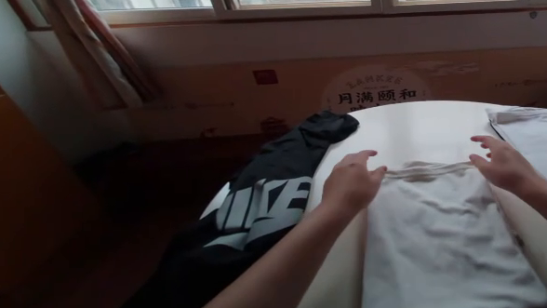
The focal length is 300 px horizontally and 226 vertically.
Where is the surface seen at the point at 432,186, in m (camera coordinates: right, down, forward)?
(0.251, 0.089, 0.496)

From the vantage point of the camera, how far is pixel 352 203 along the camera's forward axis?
0.42 meters

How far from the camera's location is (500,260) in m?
0.34

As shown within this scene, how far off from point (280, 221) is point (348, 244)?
107 millimetres

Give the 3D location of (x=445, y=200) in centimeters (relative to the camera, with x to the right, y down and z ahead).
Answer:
(25.2, 11.0, 45.4)

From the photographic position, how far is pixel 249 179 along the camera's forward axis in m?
0.62

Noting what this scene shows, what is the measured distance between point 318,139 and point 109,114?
47.80 inches

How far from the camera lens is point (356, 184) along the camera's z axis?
1.426 feet

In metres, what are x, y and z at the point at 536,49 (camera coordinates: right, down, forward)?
(1.289, -0.654, 1.100)

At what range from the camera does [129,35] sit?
61.26 inches

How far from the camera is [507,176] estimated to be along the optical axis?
0.35m

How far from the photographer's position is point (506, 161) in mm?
374

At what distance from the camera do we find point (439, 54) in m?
1.30

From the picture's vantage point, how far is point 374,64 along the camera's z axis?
1447mm
